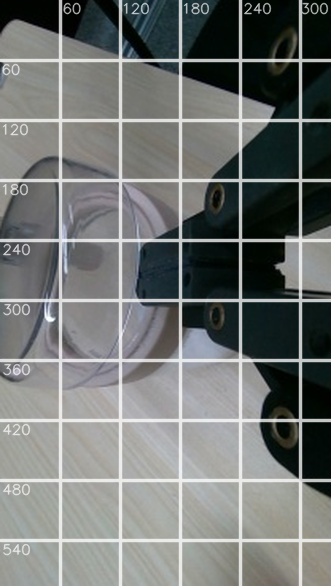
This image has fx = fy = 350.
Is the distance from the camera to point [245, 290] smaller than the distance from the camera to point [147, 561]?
Yes
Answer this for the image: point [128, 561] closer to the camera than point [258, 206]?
No
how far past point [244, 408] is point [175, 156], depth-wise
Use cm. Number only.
4
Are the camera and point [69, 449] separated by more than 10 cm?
Yes
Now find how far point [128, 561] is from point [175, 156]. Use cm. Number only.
27
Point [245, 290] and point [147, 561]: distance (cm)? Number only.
23
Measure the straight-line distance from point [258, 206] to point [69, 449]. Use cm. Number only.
25
